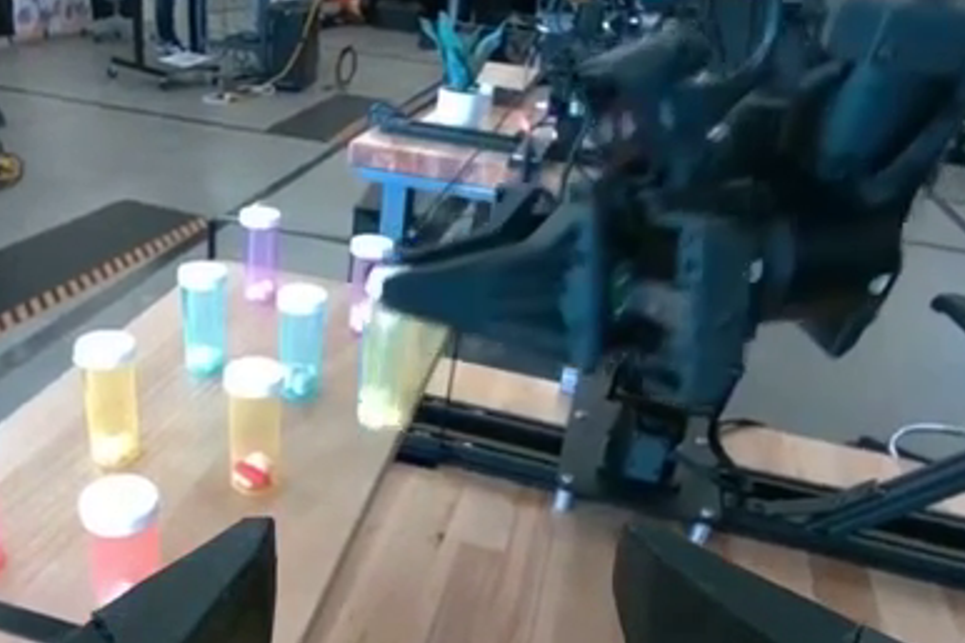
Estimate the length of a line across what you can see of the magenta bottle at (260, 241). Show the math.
Real size ≈ 6.7 cm
Opposite edges: (260, 203), (260, 301)
Size in pixels = 301 − 203 = 98 px
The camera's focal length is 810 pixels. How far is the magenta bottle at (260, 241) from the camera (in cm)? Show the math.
Depth = focal length × real size / size in pixels = 810 × 6.7 / 98 = 55.4 cm
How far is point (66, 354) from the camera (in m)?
2.519
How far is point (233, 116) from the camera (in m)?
5.228
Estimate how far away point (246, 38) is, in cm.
585.1
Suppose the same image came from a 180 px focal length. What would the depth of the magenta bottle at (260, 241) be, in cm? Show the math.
Depth = focal length × real size / size in pixels = 180 × 6.7 / 98 = 12.3 cm
